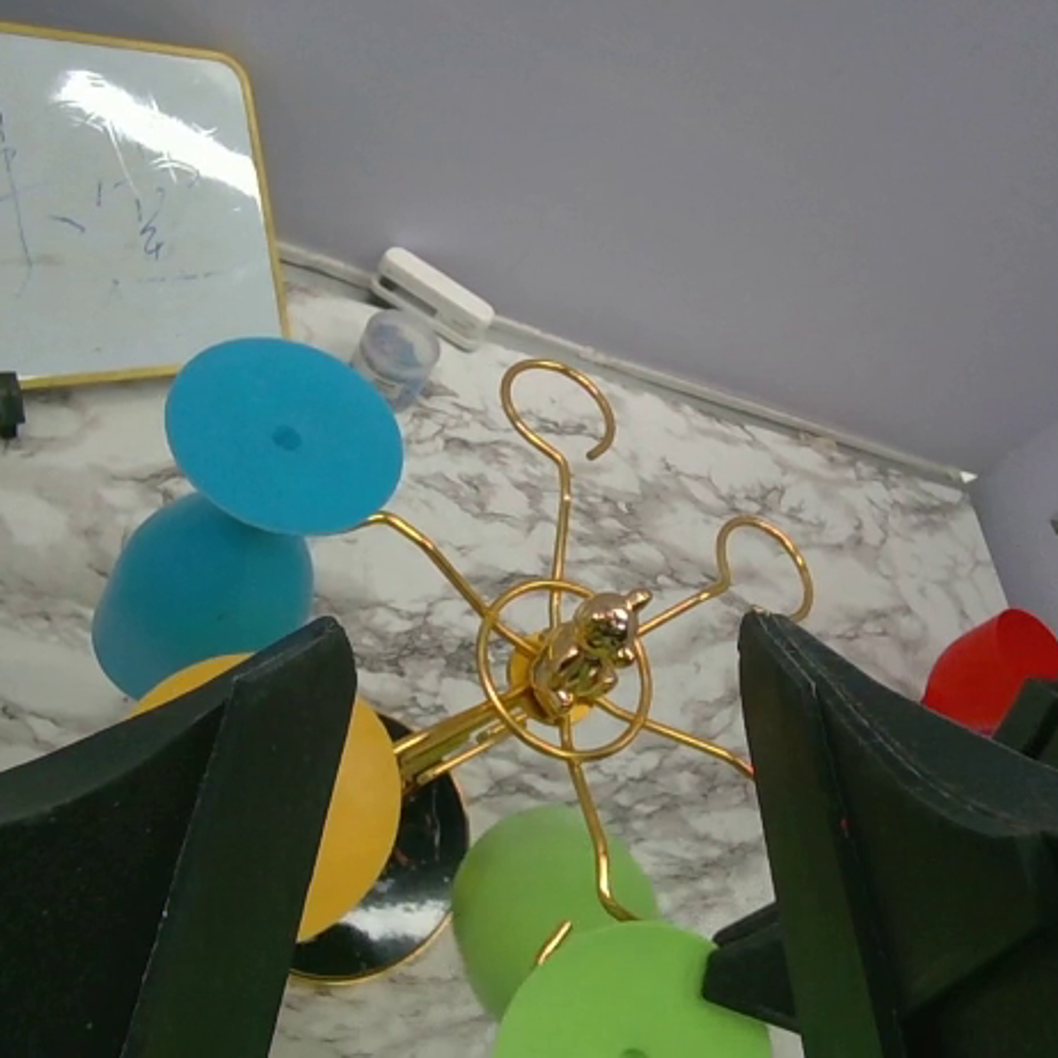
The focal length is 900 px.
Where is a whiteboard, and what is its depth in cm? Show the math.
Pixel: (58, 216)
Endpoints: (65, 35), (65, 381)
Apparent size = 381 - 35 = 346 px
True size ~ 21.0 cm
Distance = focal length * true size / apparent size = 900 * 21.0 / 346 = 54.6 cm
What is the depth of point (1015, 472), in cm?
108.6
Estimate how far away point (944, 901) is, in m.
0.067
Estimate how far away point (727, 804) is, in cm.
67.6
